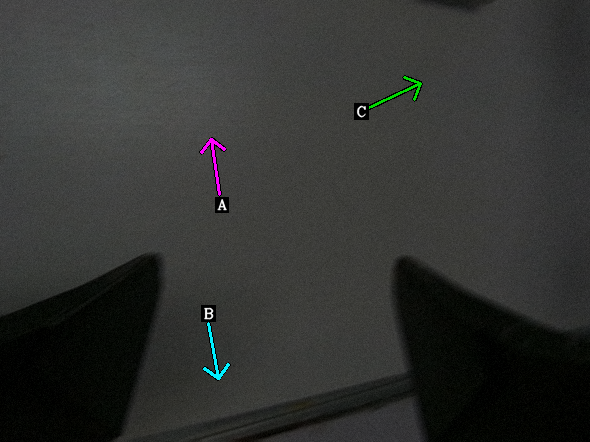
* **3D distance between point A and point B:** 19.0 cm
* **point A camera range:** 31.7 cm
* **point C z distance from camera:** 40.1 cm
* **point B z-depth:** 33.9 cm
